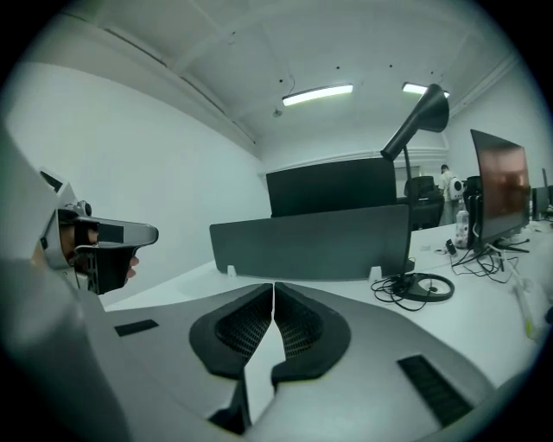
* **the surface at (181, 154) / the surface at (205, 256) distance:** 1.29 metres
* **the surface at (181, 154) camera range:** 1.30 metres
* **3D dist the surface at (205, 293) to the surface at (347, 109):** 4.03 metres
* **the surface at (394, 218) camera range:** 0.33 metres
